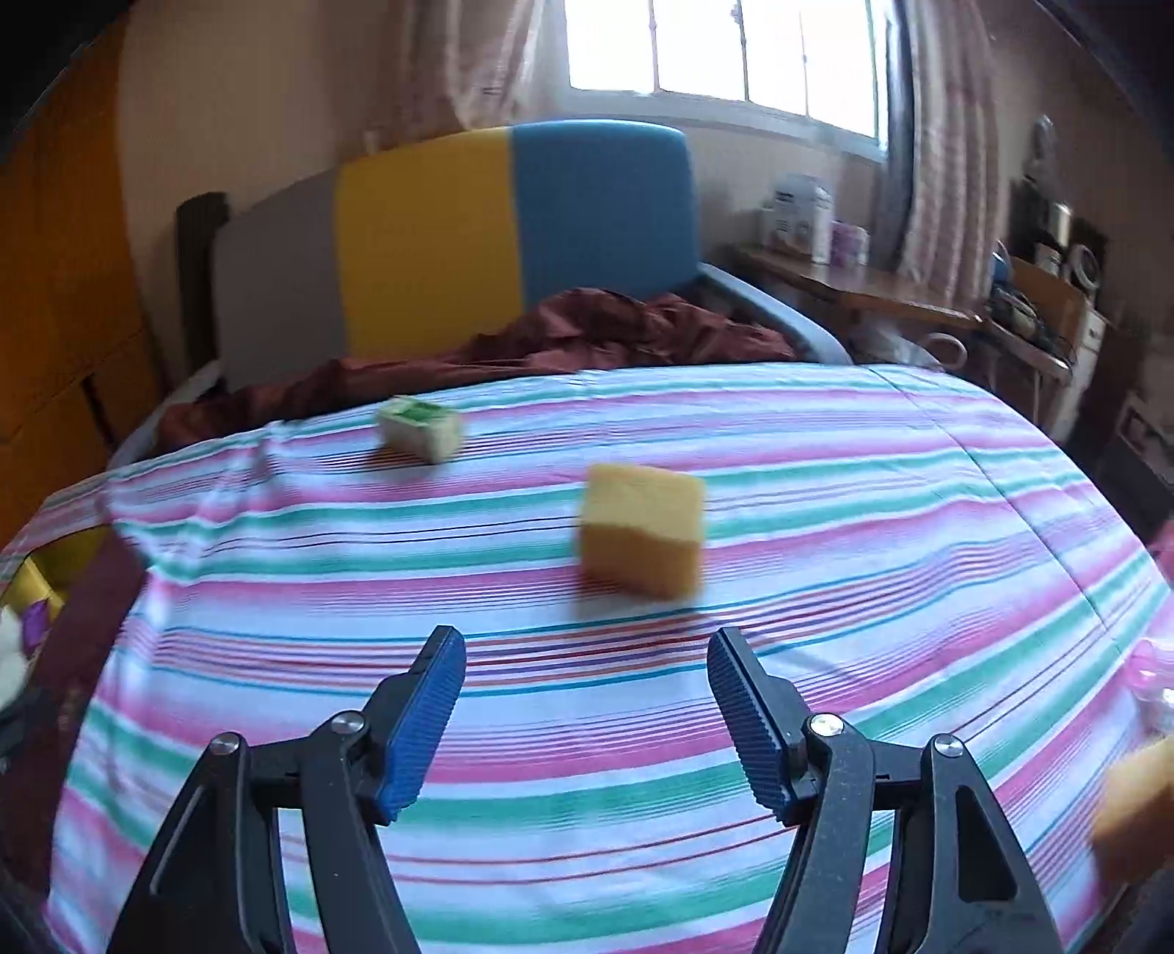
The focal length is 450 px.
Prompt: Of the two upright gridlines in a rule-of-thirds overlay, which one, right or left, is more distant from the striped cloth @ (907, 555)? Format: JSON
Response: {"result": "left"}

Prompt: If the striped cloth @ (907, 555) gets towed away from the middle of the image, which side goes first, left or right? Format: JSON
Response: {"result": "right"}

